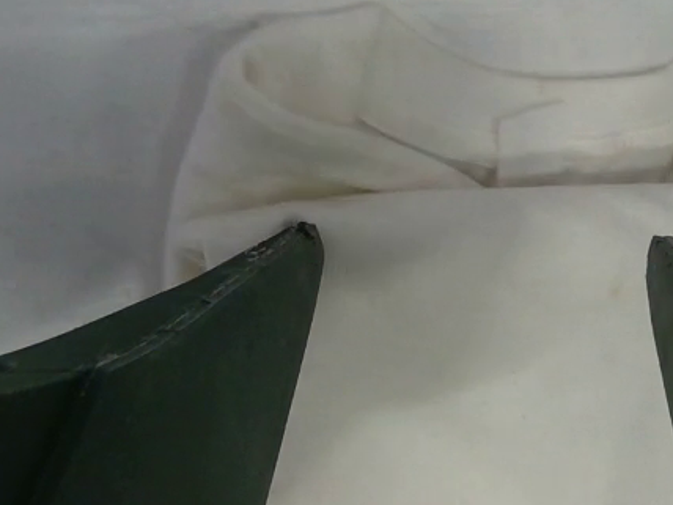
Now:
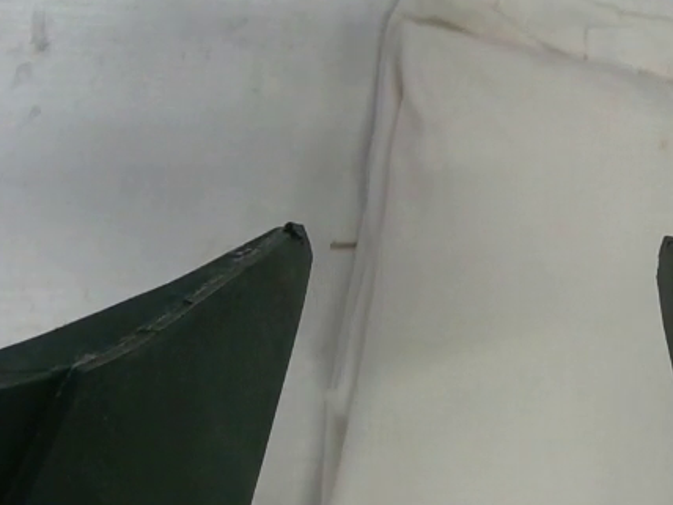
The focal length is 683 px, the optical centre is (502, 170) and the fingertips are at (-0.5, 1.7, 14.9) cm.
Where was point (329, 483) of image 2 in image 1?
out of view
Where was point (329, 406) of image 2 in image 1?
out of view
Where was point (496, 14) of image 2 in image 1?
[366, 135]
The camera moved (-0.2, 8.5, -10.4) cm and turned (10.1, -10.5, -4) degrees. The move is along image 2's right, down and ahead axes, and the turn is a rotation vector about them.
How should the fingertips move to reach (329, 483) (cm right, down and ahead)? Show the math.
In image 1: out of view, so can't triangulate
Estimated depth: about 28.5 cm
Right of the camera: about -7.3 cm
Down from the camera: about 13.2 cm
Offset = (right, down, depth) - fingertips = (-7.3, 13.2, 28.5) - (-0.5, 1.7, 14.9) = (-6.8, 11.5, 13.6) cm
Would the fingertips close on that exact spot? no
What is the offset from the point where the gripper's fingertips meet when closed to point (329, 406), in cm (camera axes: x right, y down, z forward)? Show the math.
In image 1: out of view, so can't triangulate
Estimated depth: about 28.0 cm
Right of the camera = (x - centre x) * depth / focal length = (329 - 502) * 28.0 / 683 = -7.1 cm
Down from the camera = (y - centre y) * depth / focal length = (406 - 170) * 28.0 / 683 = 9.7 cm
Offset = (right, down, depth) - fingertips = (-7.1, 9.7, 28.0) - (-0.5, 1.7, 14.9) = (-6.6, 8.0, 13.1) cm
Would the fingertips close on that exact spot? no
